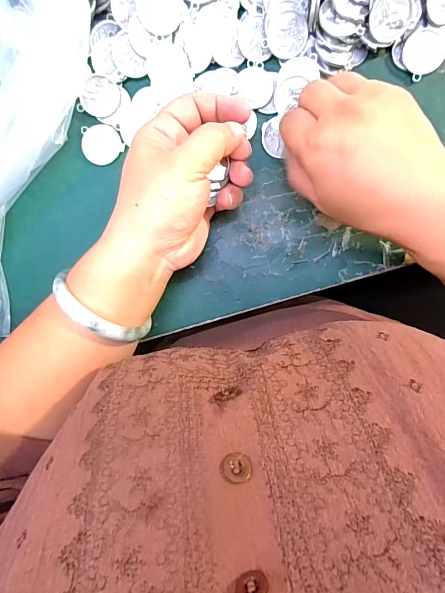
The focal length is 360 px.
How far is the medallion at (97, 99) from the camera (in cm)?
27.3
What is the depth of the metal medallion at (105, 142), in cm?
27.6
